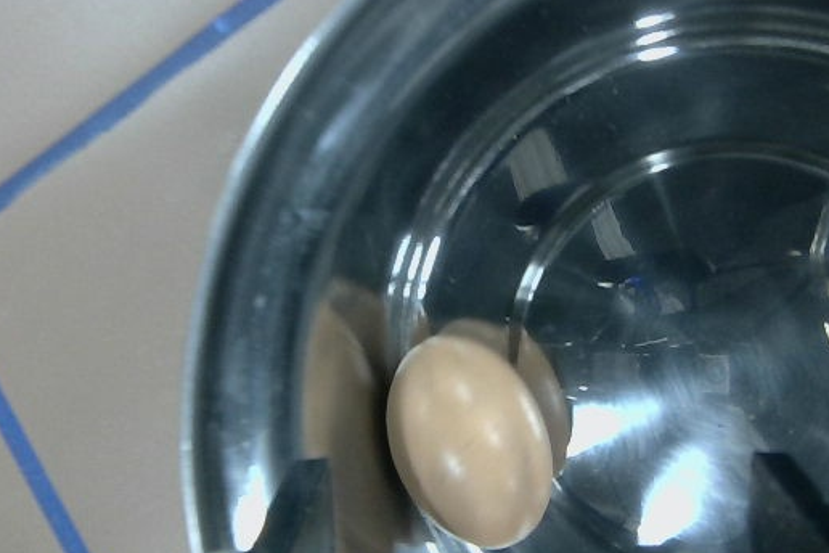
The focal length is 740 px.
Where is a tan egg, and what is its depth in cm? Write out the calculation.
Position in the image: (468, 441)
Opposite edges: (428, 340), (509, 543)
Size in pixels = √((509 - 428)² + (543 - 340)²) = 219 px
Actual size ≈ 6.0 cm
Distance from the camera = focal length × actual size / size in pixels = 740 × 6.0 / 219 = 20.3 cm
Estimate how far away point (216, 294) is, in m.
0.176
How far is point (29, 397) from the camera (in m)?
0.321
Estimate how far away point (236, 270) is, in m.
0.177
